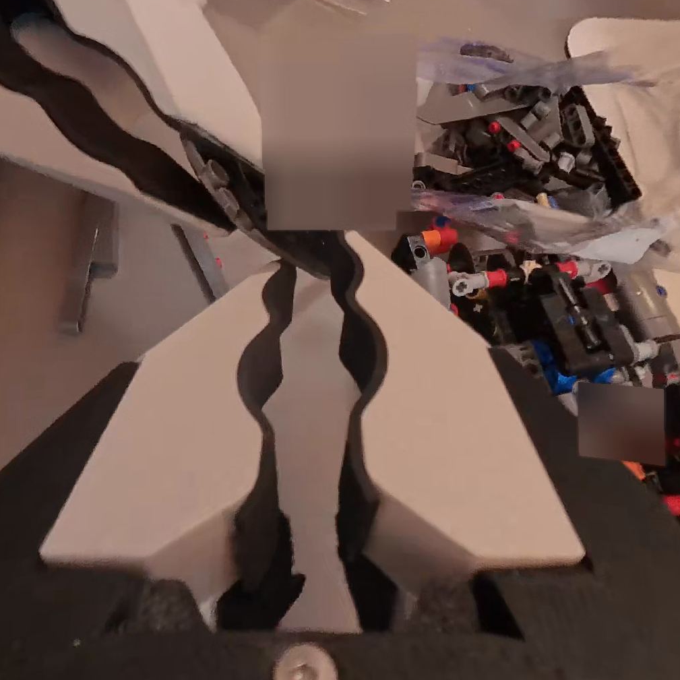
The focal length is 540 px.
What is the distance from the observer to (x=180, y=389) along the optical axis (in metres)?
0.087

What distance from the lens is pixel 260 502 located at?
72 mm

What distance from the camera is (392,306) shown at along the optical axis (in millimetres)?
108

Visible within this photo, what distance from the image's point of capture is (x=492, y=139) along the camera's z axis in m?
0.280

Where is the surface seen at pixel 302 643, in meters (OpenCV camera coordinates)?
(-0.004, 0.029, 0.054)

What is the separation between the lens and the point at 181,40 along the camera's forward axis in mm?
106

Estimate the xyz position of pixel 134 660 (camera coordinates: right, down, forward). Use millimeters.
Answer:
(-19, 29, 52)

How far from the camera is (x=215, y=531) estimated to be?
0.068m

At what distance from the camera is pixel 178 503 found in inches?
2.75

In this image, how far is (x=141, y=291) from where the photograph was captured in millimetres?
238

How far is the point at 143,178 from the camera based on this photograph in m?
0.119
